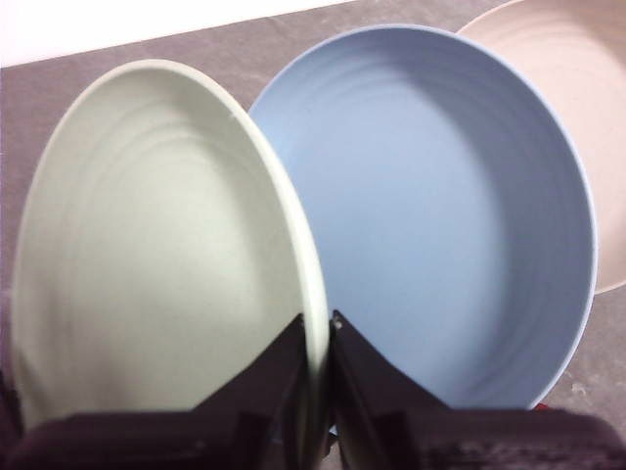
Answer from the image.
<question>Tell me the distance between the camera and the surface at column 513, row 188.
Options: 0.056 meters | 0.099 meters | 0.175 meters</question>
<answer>0.175 meters</answer>
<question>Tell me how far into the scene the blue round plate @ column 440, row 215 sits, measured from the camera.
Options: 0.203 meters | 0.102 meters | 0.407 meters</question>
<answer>0.203 meters</answer>
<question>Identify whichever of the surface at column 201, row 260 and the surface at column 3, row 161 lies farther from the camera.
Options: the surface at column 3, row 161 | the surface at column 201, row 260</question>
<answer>the surface at column 3, row 161</answer>
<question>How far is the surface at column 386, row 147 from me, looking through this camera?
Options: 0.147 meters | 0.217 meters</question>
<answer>0.217 meters</answer>
